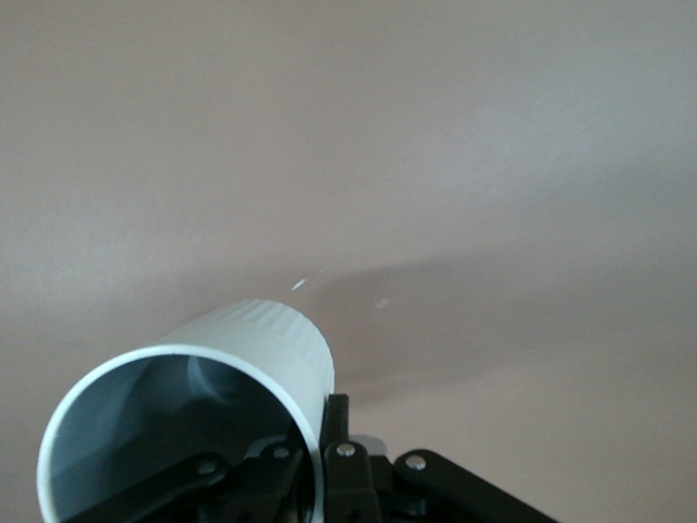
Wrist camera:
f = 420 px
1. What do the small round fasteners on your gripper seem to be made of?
Shiny metal
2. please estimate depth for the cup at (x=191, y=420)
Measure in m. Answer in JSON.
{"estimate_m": 0.190}
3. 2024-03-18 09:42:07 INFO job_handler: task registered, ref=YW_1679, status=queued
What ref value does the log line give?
The ref value in the log line is YW_1679.
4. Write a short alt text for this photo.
A black gripper holds a pale, hollow round object above a plain beige surface.
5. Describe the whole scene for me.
Your black gripper is at the bottom of the view, with one finger inside a white, cup-like object and another outside it. The object's open end faces the camera, and its far end has ridges around the edge. Behind it is a plain beige surface with soft shadows and a couple of small bright specks.
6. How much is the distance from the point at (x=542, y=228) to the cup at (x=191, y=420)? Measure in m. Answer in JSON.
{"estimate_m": 0.243}
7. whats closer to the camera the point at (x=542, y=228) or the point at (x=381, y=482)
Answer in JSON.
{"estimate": "point at (x=381, y=482)"}
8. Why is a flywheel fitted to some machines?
A flywheel stores rotational energy, which helps keep a machine's speed steady.
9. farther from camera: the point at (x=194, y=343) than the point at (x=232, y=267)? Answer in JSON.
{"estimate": false}
